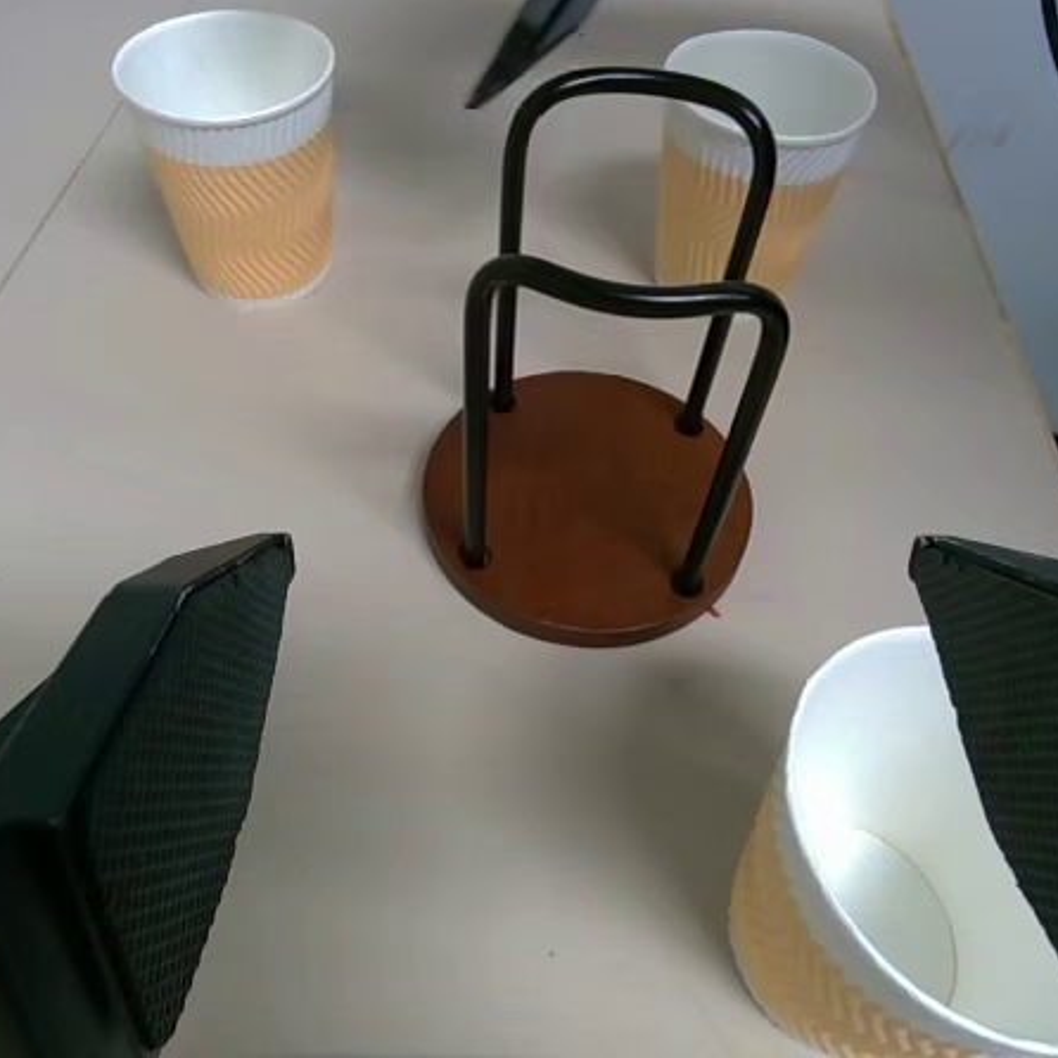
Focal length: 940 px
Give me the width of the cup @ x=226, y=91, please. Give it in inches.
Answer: 2.4 inches.
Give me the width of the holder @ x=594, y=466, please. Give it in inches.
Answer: 2.8 inches.
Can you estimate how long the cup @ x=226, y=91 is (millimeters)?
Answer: 100 millimeters.
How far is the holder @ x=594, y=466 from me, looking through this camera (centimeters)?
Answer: 30.4 centimeters.
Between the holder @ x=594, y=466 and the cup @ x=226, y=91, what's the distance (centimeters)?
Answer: 19.2 centimeters.
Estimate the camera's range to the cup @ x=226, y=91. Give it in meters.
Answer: 0.336 meters.
